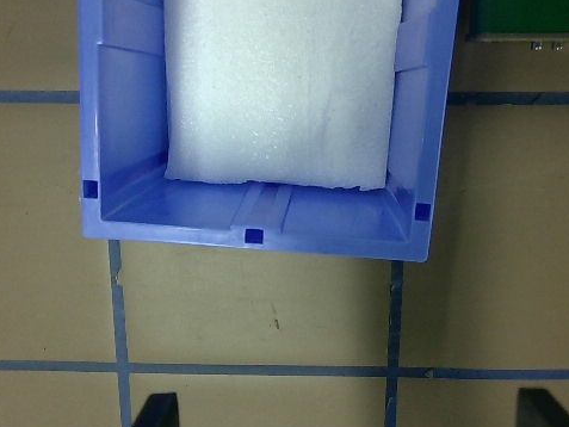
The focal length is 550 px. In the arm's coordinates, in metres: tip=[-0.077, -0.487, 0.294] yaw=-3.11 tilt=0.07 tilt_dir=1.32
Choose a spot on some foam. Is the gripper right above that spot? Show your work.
Foam: at (282, 7)
Going straight down, the gripper lands at: (329, 256)
Gap right in the picture ≈ -0.029 m
Gap up in the picture ≈ 0.153 m
Picture right, in the arm's axes = (cos(yaw), sin(yaw)) = (cos(-3.11), sin(-3.11)) = (-1.000, -0.032)
Picture up, in the arm's axes = (-sin(yaw), cos(yaw)) = (0.032, -1.000)
Move = gap right × picture right + gap up × picture up = -0.029 × (-1.000, -0.032) + 0.153 × (0.032, -1.000) = (0.034, -0.152) m
Goal = tip + move = (-0.077, -0.487) + (0.034, -0.152) = (-0.043, -0.639) m
Distance to move = √(0.034² + (-0.152)²) = 0.156 m
Lined up (within 0.02 m)? 0.156 ≥ 0.02, so no
